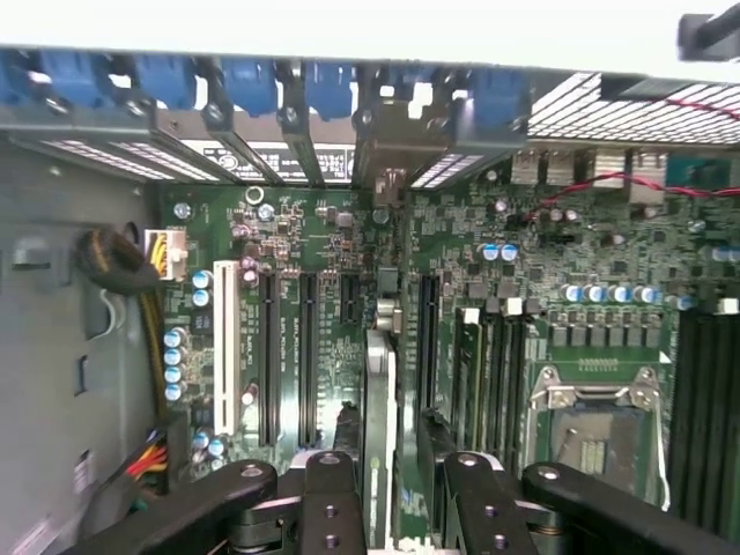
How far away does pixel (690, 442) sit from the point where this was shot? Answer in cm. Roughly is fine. Estimated at 25 cm.
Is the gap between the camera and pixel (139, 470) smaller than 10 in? Yes
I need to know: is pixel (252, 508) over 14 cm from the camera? No
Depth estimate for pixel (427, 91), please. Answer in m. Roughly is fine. Approximately 0.12 m.
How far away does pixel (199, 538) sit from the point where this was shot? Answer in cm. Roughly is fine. 8 cm or so.
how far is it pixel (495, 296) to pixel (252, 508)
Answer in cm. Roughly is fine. I'd say 18 cm.
